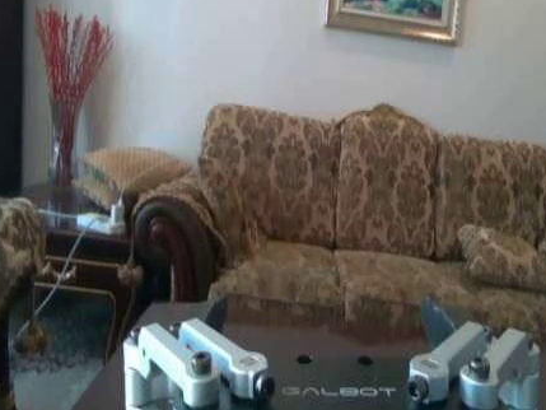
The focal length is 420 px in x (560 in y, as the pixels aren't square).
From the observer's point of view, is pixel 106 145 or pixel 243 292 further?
pixel 106 145

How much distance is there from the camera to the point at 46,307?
6.660 feet

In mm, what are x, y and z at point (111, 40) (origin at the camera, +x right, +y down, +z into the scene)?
(-981, -759, 2546)

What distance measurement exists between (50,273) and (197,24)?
133.6cm

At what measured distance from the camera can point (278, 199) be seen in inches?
87.52

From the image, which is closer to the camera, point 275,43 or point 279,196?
point 279,196

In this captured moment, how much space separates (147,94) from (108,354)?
3.961 ft

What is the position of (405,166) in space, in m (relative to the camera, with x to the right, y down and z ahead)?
(0.732, -0.164, 2.221)

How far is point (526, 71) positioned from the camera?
95.23 inches

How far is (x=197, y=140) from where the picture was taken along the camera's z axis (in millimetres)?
2574

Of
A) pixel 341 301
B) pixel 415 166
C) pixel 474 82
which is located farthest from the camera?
pixel 474 82

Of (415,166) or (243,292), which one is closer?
(243,292)

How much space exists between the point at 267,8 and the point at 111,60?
986 mm

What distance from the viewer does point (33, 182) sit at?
2669 mm

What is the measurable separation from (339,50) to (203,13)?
2.782ft

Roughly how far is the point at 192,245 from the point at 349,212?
905mm

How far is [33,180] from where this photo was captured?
8.757 feet

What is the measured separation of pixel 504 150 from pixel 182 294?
71.10 inches

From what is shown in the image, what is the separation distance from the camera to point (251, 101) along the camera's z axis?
2537mm

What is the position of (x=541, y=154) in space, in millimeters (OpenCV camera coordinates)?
(1508, -211, 2188)

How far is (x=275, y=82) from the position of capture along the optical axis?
2.517 metres

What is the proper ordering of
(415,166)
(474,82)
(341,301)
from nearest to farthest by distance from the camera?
1. (341,301)
2. (415,166)
3. (474,82)

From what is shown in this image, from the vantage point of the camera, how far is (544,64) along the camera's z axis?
2405mm
